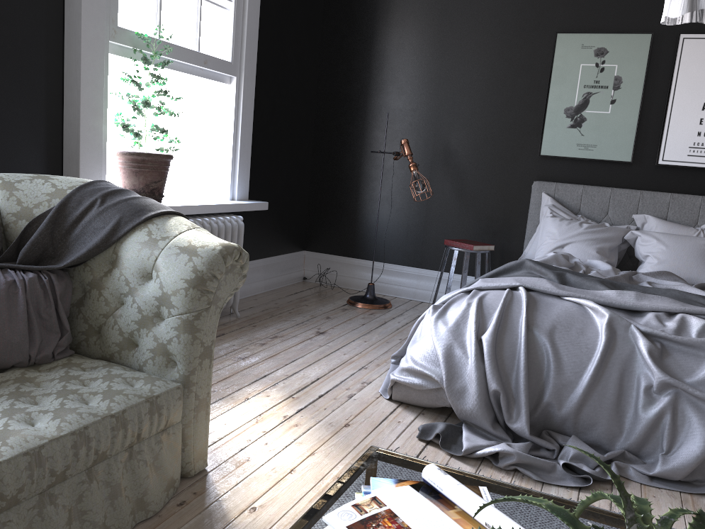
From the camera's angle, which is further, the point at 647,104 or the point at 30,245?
the point at 647,104

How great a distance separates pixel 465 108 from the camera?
598 centimetres

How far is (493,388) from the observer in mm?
3091

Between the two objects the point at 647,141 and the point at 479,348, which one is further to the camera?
the point at 647,141

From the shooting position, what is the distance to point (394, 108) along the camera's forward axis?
626 centimetres

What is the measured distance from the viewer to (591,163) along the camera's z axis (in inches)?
220

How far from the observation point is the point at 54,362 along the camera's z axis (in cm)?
241

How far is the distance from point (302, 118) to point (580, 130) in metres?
2.66

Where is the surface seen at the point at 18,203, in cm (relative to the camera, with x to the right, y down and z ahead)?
(-136, -25, 256)

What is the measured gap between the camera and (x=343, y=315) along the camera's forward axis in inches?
214

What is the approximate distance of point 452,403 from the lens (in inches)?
125

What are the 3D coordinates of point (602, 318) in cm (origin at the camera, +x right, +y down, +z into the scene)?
(128, 27, 322)

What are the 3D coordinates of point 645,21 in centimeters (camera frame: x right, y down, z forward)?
(246, -204, 531)

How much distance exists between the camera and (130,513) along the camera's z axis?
215 centimetres

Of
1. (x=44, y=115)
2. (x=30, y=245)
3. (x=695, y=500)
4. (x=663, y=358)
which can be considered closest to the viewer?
(x=30, y=245)

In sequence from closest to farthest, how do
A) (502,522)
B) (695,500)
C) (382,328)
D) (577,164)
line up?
(502,522) → (695,500) → (382,328) → (577,164)

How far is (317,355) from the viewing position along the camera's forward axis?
168 inches

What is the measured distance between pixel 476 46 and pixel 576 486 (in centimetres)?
435

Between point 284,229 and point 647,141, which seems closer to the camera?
point 647,141

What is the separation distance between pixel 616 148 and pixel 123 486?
485 centimetres

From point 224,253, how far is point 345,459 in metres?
1.08

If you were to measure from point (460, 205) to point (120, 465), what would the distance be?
15.0 ft

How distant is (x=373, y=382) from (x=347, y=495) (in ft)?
7.97
